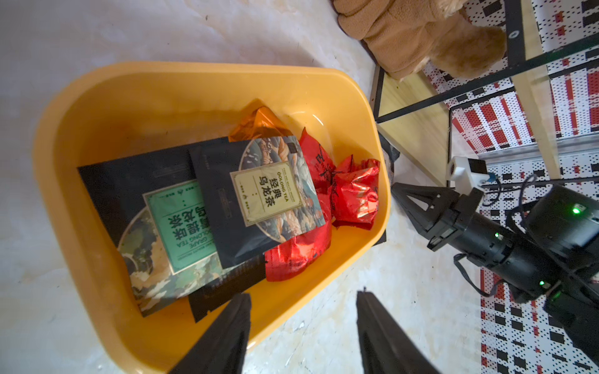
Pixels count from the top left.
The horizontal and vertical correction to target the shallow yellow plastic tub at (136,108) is 10.8 cm to the left and 6.8 cm up.
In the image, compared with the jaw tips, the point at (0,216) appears higher.
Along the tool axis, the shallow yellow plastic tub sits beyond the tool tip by 8.0 cm.
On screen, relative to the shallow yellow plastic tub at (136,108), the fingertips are lower.
